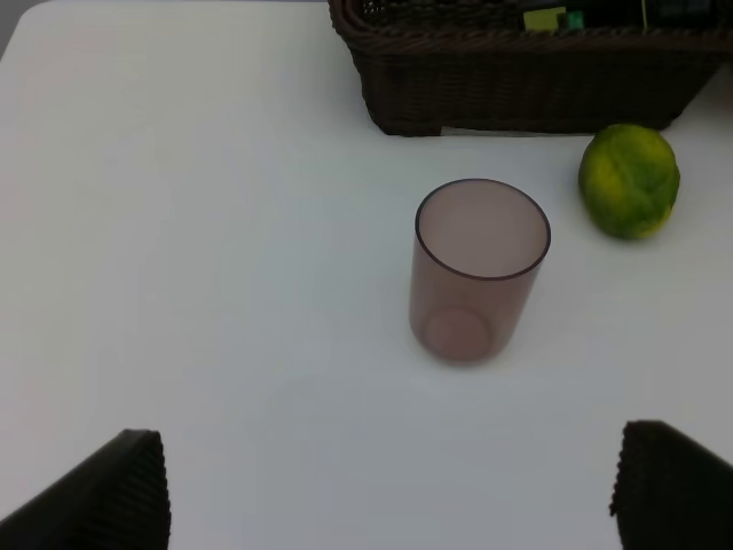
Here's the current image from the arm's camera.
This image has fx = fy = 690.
Of pixel <566, 32> and pixel <471, 210>, which one is farther from the camera? pixel <566, 32>
How far from pixel <25, 337> is pixel <566, 32> in centimetres? Leave out the unit. 38.0
From the camera's point of view, how much farther is pixel <586, 227> than pixel <664, 376> in centimetres? Leave out the unit. 7.2
Can you measure pixel <268, 352> to pixel <471, 210> in centimetres? Leave out the unit. 14.6
depth of pixel <25, 337>
Report lengths in centimetres. Leave out the unit. 41.2
